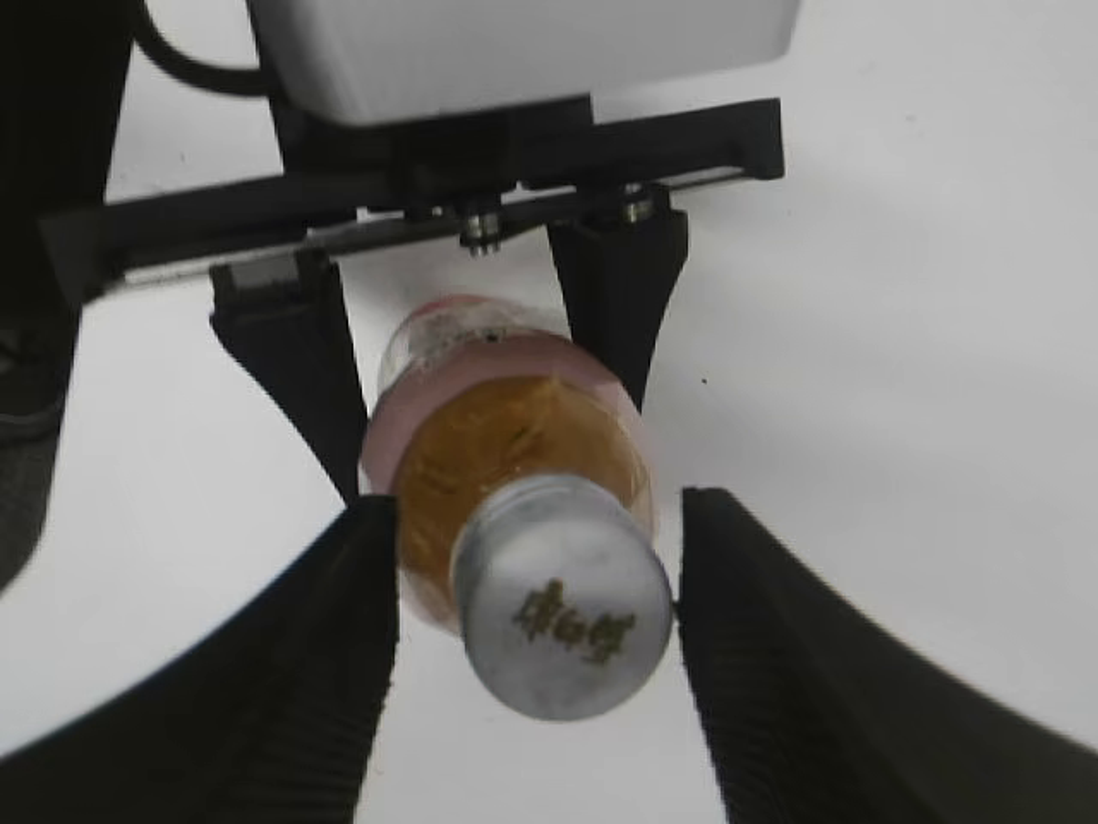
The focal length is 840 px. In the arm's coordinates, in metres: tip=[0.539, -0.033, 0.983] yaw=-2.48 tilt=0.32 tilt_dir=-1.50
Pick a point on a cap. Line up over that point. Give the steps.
Cap: at (561, 620)
Where the gripper would land: (544, 557)
Gap right in the image ≈ -0.002 m
Gap up in the image ≈ 0.000 m
Image right, in the arm's axes = (cos(yaw), sin(yaw)) = (cos(-2.48), sin(-2.48)) = (-0.789, -0.614)
Image up, in the arm's axes = (-sin(yaw), cos(yaw)) = (0.614, -0.789)
Move = gap right * image right + gap up * image up = -0.002 * (-0.789, -0.614) + 0.000 * (0.614, -0.789) = (0.002, 0.001) m
Target = tip + move = (0.539, -0.033) + (0.002, 0.001) = (0.541, -0.032) m
Length of the move = sqrt(0.002^2 + 0.001^2) = 0.002 m
Already lined up (within 0.02 m)? 0.002 < 0.02, so yes
